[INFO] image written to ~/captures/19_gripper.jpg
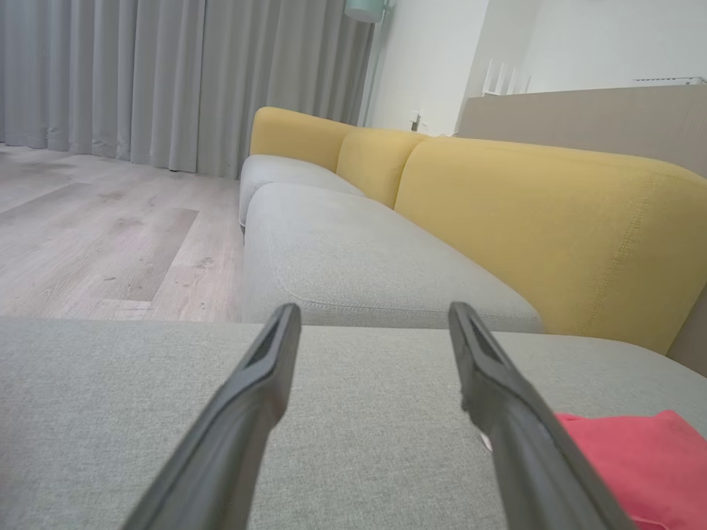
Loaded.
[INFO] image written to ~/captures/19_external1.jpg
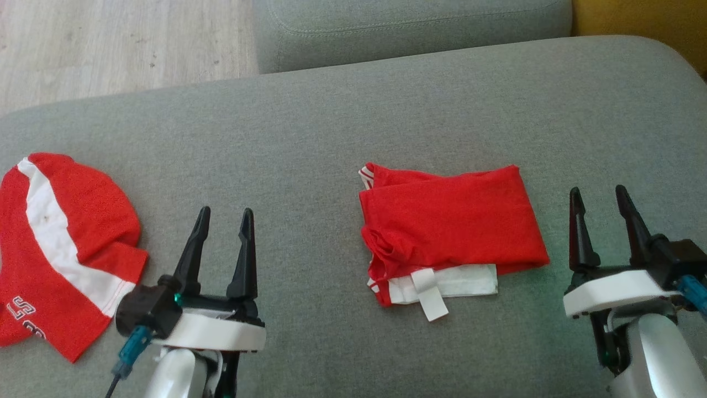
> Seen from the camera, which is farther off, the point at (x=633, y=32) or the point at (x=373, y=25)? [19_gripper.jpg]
The point at (x=373, y=25).
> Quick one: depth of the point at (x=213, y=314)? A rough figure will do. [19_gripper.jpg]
About 1.1 m.
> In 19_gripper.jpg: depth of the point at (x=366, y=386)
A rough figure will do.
About 0.3 m.
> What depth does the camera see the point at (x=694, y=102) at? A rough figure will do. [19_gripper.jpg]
About 0.8 m.
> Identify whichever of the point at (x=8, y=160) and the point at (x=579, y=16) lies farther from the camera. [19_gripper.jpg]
The point at (x=8, y=160).
